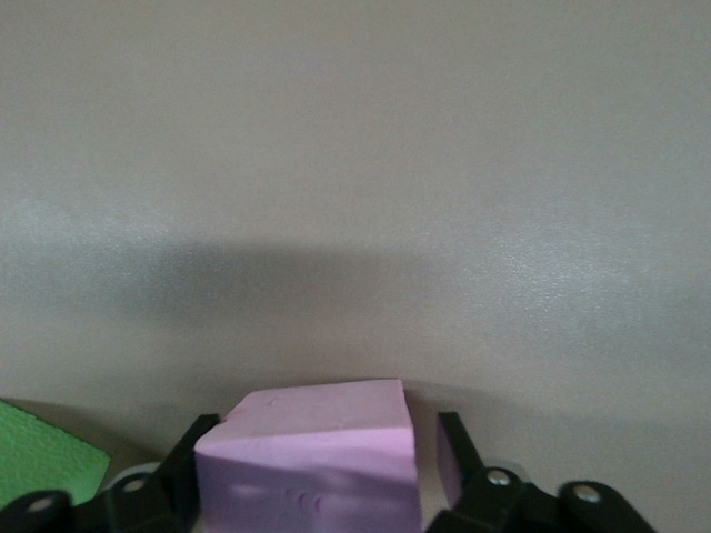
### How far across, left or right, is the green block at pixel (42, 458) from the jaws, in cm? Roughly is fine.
left by 11 cm

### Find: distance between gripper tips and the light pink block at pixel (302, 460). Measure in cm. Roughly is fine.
5 cm

